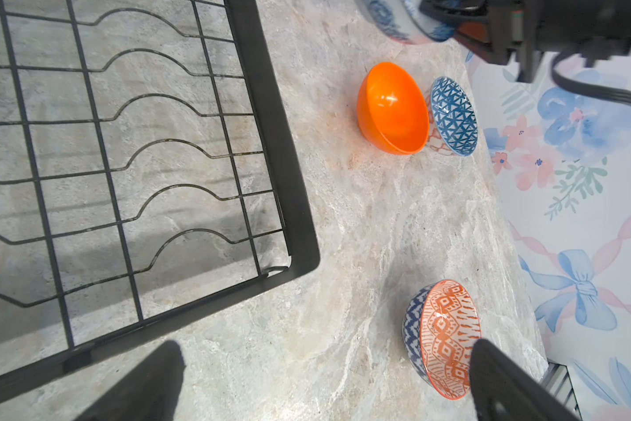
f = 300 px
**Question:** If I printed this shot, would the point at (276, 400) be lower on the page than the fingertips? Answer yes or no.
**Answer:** yes

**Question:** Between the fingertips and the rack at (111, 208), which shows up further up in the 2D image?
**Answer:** the rack at (111, 208)

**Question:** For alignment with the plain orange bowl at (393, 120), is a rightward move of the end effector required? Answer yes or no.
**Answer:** yes

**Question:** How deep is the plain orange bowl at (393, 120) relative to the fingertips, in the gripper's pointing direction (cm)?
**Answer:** 33.4

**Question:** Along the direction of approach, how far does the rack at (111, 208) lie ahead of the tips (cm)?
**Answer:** 13.3

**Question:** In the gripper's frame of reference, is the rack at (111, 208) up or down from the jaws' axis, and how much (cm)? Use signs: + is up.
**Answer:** -2.6

